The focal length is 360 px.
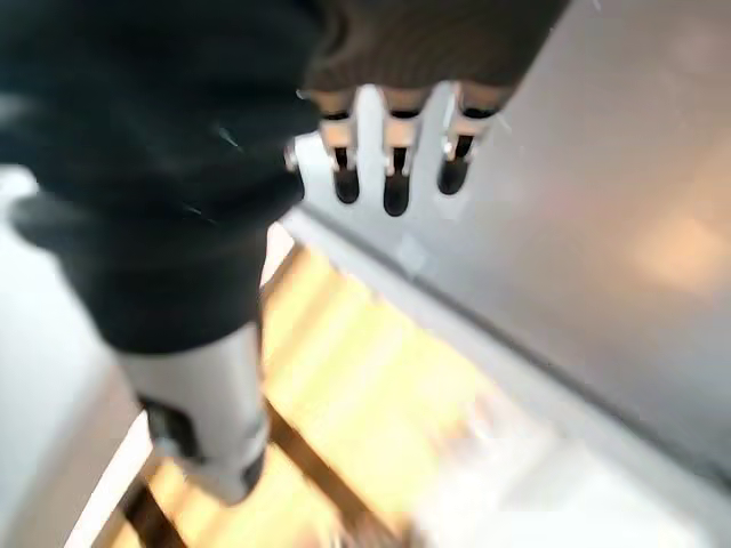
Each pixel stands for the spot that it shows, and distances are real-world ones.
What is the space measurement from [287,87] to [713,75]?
0.247m

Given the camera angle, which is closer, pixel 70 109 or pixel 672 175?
pixel 70 109

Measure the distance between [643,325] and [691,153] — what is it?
0.335ft

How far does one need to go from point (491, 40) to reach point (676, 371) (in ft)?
0.842

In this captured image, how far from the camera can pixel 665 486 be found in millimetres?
212

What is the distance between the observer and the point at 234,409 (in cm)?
8.8

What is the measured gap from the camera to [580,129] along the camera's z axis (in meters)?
0.218

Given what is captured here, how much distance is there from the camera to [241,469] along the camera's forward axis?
0.105m

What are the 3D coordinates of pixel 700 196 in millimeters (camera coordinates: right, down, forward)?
(195, -52, 198)

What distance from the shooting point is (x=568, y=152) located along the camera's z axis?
224 millimetres

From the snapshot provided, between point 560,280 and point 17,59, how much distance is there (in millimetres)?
276

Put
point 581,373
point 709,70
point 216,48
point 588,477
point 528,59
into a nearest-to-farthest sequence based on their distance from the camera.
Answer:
point 216,48
point 528,59
point 709,70
point 581,373
point 588,477

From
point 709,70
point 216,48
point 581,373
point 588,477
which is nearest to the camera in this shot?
point 216,48

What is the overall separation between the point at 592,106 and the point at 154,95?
251mm

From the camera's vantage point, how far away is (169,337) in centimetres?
6.9

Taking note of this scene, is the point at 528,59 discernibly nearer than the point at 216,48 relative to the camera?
No

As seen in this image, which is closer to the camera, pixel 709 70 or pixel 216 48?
pixel 216 48

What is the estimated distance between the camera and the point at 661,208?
0.686 ft

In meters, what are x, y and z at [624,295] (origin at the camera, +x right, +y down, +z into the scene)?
(0.175, 0.002, 0.229)

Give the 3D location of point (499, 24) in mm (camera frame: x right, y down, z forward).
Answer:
(25, -44, 60)

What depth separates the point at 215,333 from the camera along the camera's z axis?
0.071 m

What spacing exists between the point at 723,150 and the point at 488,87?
0.201 meters

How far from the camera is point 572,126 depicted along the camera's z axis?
219 mm
